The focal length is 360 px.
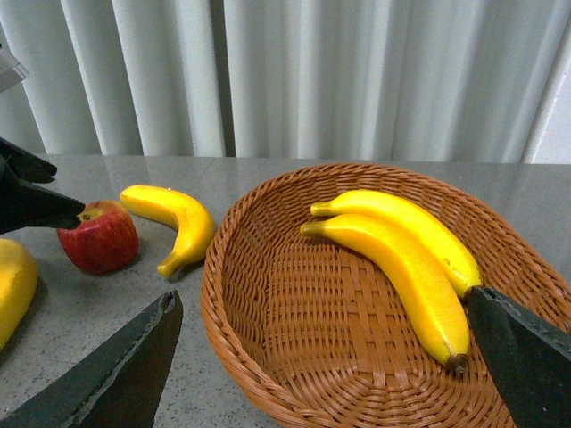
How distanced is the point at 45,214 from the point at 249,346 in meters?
0.19

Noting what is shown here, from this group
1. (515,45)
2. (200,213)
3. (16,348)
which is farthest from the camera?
(515,45)

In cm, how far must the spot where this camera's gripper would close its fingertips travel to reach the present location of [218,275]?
16.6

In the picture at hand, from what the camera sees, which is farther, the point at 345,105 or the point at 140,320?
the point at 345,105

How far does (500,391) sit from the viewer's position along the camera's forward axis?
8.9cm

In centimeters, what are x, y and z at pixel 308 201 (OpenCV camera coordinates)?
(2.6, -1.9, 41.6)

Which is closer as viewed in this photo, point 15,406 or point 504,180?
point 15,406

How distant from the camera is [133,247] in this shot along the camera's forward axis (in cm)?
36.8

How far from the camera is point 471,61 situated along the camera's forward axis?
55.8cm

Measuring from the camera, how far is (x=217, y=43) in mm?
573

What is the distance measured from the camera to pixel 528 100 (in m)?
0.59

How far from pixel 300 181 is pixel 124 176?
0.32 meters

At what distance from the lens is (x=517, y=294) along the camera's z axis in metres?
0.27

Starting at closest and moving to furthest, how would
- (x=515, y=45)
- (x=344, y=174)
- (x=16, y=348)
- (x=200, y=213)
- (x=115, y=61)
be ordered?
(x=16, y=348) → (x=200, y=213) → (x=344, y=174) → (x=515, y=45) → (x=115, y=61)

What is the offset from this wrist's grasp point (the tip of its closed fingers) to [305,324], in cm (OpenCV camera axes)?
(0.8, 6.2, 18.2)

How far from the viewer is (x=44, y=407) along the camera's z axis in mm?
59

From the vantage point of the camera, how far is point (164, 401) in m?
0.24

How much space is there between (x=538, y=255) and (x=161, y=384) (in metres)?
0.29

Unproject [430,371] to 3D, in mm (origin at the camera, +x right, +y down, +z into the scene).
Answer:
(101, 107, 246)

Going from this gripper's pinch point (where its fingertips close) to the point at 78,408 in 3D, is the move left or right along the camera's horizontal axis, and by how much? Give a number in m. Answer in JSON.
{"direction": "left", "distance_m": 0.043}

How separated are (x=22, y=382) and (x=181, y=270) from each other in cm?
15.2

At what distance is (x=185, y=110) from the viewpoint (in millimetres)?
653

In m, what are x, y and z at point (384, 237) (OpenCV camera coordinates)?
(0.090, 0.018, 0.326)

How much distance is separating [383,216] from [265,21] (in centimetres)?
39.3

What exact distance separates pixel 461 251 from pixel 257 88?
441mm

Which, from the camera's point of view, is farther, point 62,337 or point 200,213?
point 200,213

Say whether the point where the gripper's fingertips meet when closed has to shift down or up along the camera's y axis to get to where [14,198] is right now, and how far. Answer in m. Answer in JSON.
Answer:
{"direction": "up", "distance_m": 0.037}
